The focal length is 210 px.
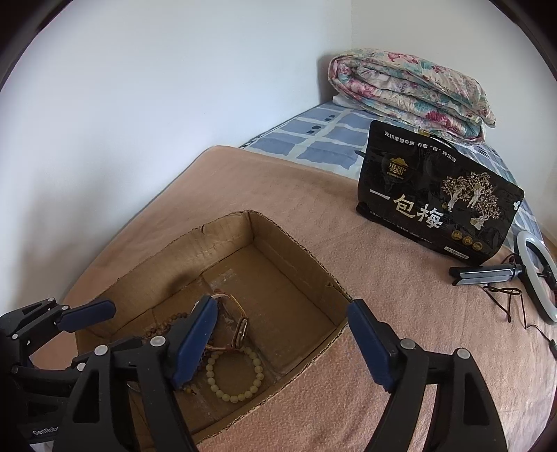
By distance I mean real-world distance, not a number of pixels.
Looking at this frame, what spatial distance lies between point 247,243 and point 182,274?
0.09 metres

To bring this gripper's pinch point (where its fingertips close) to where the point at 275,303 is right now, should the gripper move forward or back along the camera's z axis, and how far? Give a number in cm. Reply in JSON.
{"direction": "forward", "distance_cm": 9.9}

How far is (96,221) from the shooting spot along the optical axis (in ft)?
0.90

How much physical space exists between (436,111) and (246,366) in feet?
3.29

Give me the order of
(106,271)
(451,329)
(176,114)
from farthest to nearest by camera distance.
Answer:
(176,114) → (106,271) → (451,329)

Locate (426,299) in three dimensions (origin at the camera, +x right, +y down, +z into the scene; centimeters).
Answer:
(18.7, 7.4, 22.0)

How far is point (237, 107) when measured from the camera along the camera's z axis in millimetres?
460

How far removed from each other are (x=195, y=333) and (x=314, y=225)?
0.25 meters

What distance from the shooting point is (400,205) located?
0.25 meters

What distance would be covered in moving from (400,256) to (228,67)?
0.53 m

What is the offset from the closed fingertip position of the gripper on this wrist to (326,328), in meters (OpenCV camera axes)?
(0.047, 0.054, 0.078)

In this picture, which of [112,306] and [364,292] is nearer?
[112,306]

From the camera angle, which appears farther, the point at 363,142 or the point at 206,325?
the point at 363,142

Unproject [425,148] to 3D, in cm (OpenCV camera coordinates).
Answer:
(17.4, -11.2, 19.5)

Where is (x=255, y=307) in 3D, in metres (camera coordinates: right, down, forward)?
(-0.027, 0.072, 0.225)

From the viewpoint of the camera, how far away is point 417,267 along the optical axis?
251mm

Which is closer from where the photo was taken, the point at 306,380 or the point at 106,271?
the point at 306,380

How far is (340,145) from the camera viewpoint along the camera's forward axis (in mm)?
498

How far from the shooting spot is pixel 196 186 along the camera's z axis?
1.247 feet

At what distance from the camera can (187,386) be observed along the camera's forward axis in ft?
0.54

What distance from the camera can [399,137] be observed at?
20.7 centimetres

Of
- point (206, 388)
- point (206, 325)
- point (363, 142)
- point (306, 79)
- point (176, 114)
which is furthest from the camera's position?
point (306, 79)

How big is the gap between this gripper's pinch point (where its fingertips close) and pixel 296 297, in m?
0.11

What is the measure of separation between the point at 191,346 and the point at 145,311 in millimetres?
197

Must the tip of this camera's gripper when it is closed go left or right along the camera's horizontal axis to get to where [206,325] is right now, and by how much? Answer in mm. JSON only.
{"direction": "left", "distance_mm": 38}

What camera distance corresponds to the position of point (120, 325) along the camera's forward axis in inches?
7.79

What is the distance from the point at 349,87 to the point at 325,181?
0.64 metres
